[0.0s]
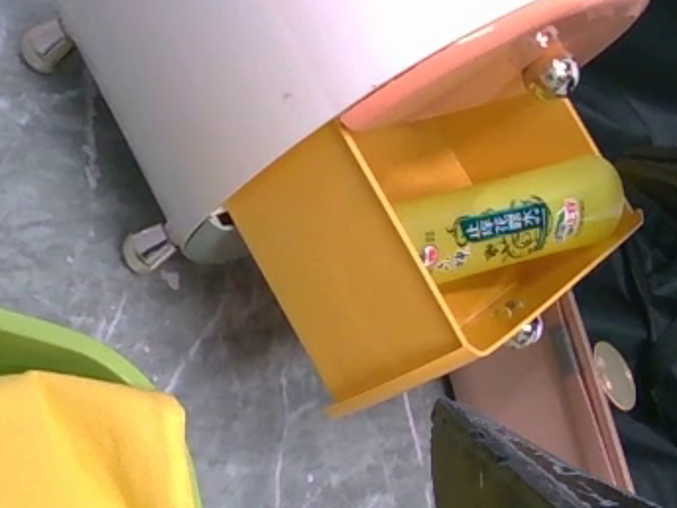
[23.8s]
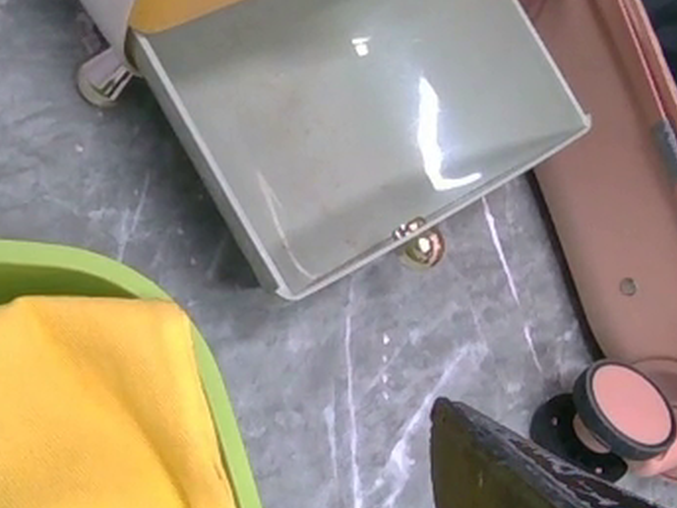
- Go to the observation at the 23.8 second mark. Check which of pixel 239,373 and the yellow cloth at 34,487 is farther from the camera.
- Pixel 239,373
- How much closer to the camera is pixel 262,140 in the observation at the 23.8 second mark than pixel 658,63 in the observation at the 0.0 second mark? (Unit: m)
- 0.302 metres
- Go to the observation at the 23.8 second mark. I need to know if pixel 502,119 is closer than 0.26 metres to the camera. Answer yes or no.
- No
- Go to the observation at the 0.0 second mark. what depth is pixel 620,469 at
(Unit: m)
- 0.484 metres
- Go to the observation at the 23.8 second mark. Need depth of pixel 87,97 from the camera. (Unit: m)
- 0.392 metres
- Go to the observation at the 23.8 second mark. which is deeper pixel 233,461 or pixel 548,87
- Pixel 548,87
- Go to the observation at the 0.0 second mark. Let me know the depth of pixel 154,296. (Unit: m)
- 0.450 metres
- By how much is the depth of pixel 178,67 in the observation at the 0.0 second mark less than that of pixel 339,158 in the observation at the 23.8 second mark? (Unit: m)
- 0.086 metres
